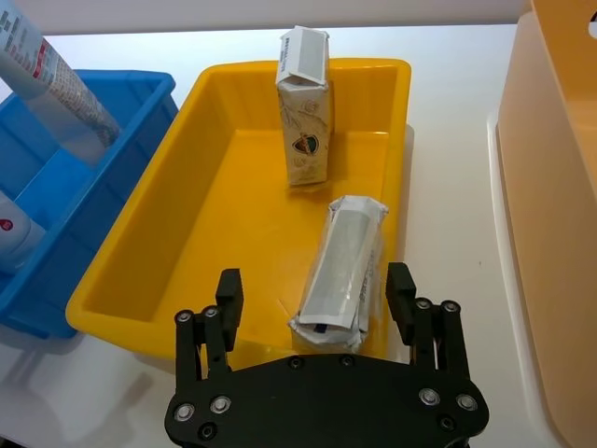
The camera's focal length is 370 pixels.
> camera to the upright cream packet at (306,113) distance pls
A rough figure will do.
10 inches.
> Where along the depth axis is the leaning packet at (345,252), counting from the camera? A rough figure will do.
6 inches.
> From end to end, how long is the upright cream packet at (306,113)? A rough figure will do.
5 inches.
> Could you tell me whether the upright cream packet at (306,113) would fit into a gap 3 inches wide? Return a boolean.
True
